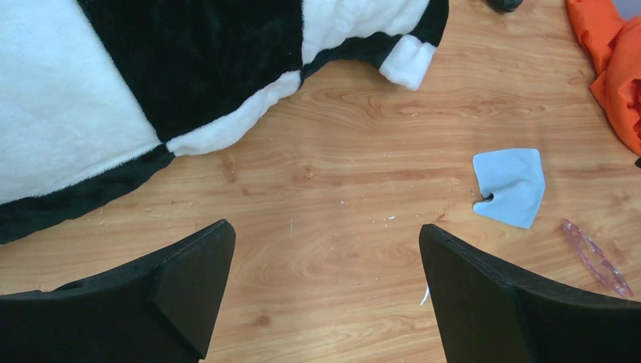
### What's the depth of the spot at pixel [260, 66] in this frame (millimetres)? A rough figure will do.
272 mm

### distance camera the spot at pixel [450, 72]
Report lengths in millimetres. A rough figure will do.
497 mm

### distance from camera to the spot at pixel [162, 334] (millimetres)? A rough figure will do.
86 mm

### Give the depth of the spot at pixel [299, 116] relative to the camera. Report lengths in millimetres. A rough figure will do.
405 mm

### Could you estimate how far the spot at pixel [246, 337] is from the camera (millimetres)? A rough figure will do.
344 mm

